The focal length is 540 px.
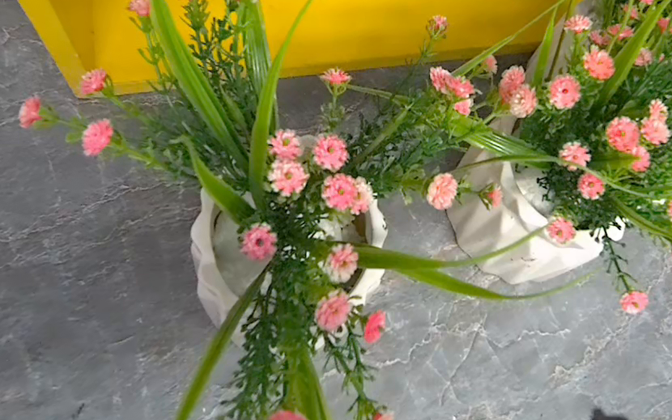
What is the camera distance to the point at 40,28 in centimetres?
27.4

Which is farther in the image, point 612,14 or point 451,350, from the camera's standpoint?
point 451,350

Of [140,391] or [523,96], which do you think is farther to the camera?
[140,391]

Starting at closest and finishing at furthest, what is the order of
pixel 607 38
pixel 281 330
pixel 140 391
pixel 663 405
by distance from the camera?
pixel 281 330
pixel 607 38
pixel 140 391
pixel 663 405

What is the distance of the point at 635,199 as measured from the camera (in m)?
0.215

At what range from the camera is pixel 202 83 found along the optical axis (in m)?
0.180

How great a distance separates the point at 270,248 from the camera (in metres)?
0.171

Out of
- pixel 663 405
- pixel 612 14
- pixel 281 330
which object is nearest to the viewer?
pixel 281 330

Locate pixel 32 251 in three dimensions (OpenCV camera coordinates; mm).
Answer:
(-153, 17, 312)

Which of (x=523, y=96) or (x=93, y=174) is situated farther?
(x=93, y=174)

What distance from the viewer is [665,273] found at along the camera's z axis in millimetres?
346

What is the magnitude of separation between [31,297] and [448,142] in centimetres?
22.6

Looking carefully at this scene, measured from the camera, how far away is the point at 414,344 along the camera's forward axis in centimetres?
31.7

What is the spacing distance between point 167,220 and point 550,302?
9.10 inches

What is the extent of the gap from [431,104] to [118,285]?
0.652ft

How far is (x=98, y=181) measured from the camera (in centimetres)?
32.5

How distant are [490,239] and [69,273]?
223 millimetres

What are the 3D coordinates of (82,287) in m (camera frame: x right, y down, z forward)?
(-0.127, 0.035, 0.309)

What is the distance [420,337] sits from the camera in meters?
0.318

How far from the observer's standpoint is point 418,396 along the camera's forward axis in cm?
31.0

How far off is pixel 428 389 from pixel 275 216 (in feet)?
0.539

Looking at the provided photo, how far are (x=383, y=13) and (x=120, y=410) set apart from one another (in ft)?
0.877

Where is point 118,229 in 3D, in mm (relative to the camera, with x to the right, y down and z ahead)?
(-114, 7, 319)
